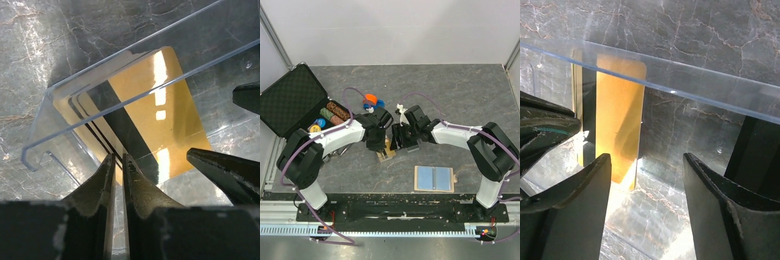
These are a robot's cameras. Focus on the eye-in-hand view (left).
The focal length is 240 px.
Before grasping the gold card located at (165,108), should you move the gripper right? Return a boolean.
True
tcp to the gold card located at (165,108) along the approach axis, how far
Approximately 1.3 cm
